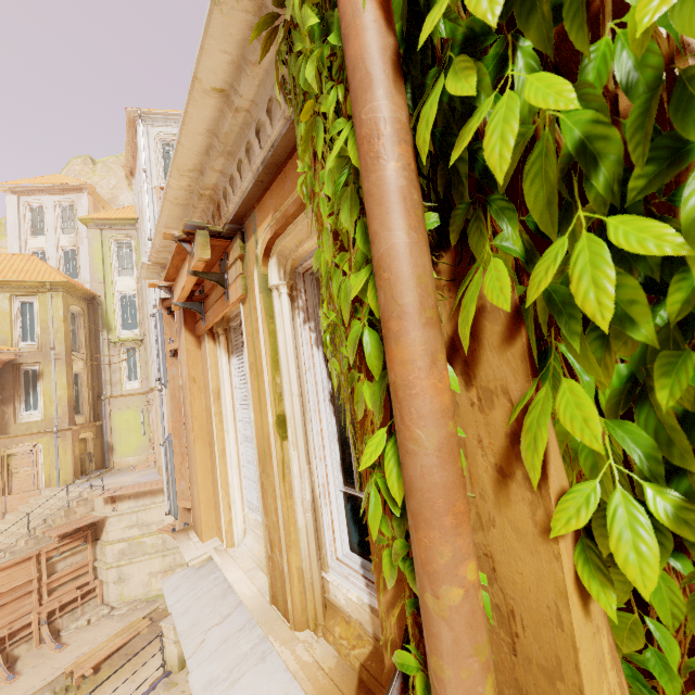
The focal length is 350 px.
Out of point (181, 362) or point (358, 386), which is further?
point (181, 362)

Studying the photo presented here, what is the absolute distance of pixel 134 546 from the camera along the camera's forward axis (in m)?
16.0

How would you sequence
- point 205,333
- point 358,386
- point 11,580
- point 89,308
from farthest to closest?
point 89,308
point 11,580
point 205,333
point 358,386

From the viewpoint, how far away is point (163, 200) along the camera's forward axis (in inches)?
153

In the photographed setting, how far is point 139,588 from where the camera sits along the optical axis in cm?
1589

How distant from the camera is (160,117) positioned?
2064 cm

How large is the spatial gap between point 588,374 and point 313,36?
146cm

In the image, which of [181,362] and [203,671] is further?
[181,362]

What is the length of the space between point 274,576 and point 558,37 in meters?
4.19

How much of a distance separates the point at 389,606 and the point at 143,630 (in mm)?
18437

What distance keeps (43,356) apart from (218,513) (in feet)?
68.8

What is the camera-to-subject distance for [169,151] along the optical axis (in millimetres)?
21203

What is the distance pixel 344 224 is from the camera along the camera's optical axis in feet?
3.90

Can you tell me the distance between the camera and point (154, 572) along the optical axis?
1609 cm

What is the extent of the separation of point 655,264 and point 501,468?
1.96 ft

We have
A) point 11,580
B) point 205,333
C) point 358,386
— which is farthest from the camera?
point 11,580

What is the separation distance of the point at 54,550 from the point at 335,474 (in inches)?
732

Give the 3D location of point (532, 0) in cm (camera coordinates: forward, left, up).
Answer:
(74, -40, 74)

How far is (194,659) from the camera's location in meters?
3.37

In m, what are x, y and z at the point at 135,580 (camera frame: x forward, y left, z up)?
(15.89, 9.71, -10.65)

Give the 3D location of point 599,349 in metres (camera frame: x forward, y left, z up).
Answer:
(0.78, -0.57, 0.00)

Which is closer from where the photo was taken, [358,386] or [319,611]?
[358,386]

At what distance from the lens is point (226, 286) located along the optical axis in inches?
155
